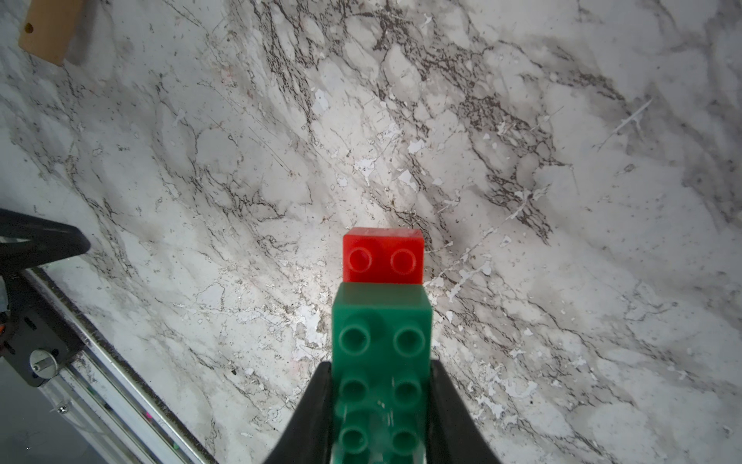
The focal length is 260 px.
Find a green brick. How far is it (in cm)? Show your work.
Position in the image: (382, 314)
Opposite edges: (332, 373), (429, 373)
Apparent span = 429 - 332 = 97 px
Physical span ≈ 2.9 cm
Depth = focal length * physical span / apparent span = 260 * 2.9 / 97 = 7.8 cm
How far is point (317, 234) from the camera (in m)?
0.22
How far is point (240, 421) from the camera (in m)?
0.26
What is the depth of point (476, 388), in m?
0.23
